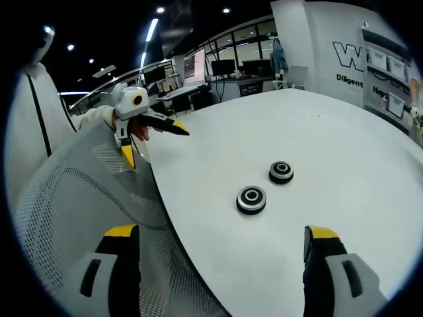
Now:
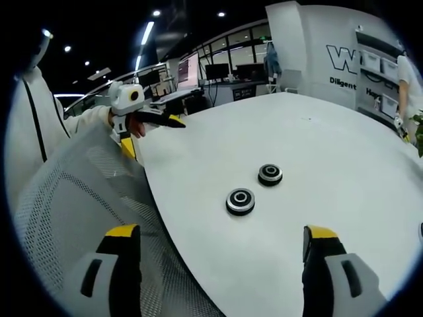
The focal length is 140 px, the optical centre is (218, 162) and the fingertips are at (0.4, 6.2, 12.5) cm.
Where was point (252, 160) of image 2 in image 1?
[261, 157]
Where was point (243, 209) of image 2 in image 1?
[254, 208]
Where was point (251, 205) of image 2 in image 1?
[262, 204]
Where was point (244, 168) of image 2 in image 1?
[253, 165]
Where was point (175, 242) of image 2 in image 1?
[182, 241]
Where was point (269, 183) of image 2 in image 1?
[280, 181]
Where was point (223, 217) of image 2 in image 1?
[233, 216]
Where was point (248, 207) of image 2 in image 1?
[260, 206]
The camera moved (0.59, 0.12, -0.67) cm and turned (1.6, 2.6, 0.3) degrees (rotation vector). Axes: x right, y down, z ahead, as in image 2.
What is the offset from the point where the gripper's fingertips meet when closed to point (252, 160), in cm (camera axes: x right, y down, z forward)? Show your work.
In image 1: (261, 157)
Lens distortion: small
With the camera's turn undone = (261, 157) rotated by (-1.6, -2.6, -0.3) degrees = (254, 161)
Parallax in x = 254 - 252 = 2 px, too small to triangulate
Estimated depth ≈ 29.6 cm
Right of the camera ≈ 7.3 cm
Down from the camera ≈ -0.3 cm
Offset = (right, down, depth) - fingertips = (7.3, -0.3, 29.6) - (0.4, 6.2, 12.5) = (6.9, -6.5, 17.1) cm
Between the fingers? no
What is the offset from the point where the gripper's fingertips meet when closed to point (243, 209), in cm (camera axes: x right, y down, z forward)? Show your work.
In image 1: (254, 208)
Lens distortion: small
With the camera's turn undone = (254, 208) rotated by (-1.6, -2.6, -0.3) degrees = (248, 212)
Parallax in x = 248 - 243 = 5 px, too small to triangulate
Estimated depth ≈ 18.5 cm
Right of the camera ≈ 3.5 cm
Down from the camera ≈ 6.6 cm
Offset = (right, down, depth) - fingertips = (3.5, 6.6, 18.5) - (0.4, 6.2, 12.5) = (3.1, 0.4, 6.0) cm
Between the fingers? no
